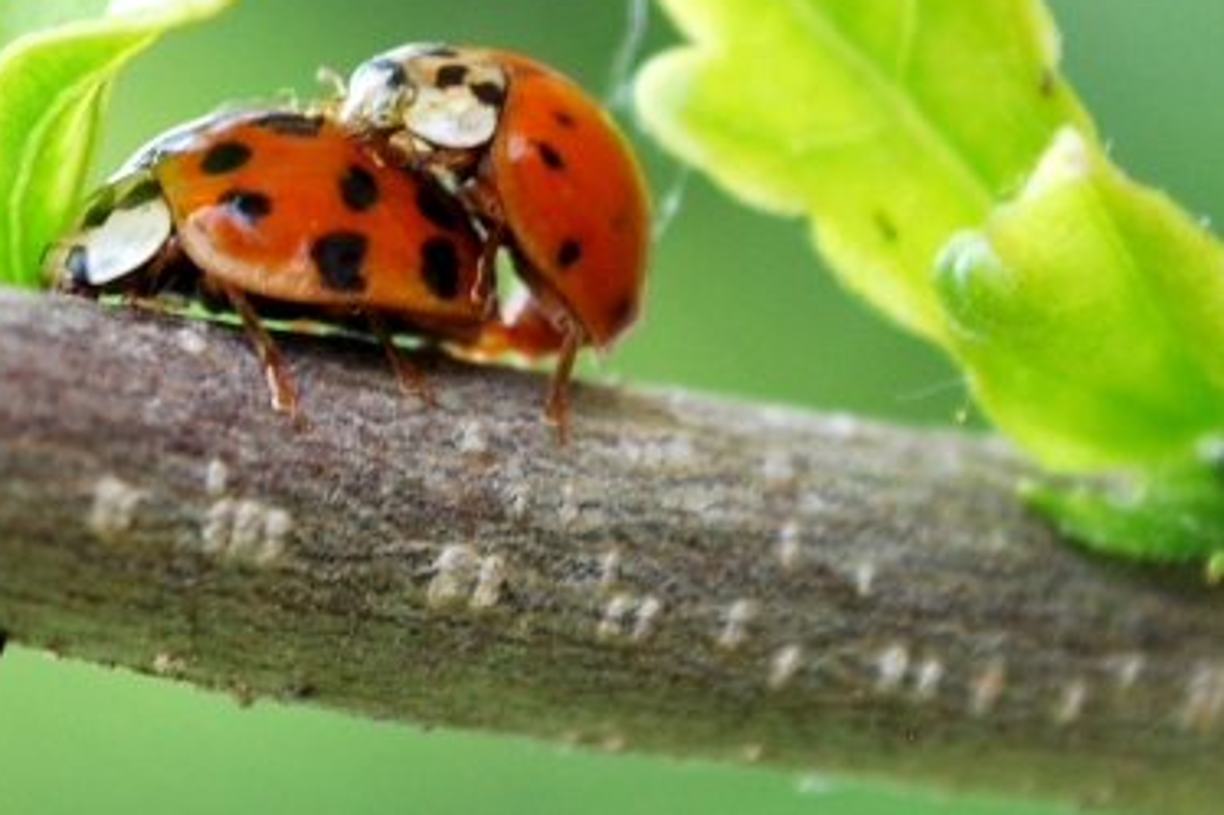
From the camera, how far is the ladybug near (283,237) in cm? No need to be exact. 5
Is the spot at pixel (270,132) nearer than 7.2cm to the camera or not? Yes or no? Yes
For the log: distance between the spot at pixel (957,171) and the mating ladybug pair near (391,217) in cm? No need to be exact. 1
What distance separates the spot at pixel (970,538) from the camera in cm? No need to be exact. 5
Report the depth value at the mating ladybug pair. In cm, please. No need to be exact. 5
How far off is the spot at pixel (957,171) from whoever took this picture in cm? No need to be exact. 5
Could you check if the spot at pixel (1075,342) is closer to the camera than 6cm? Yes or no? Yes
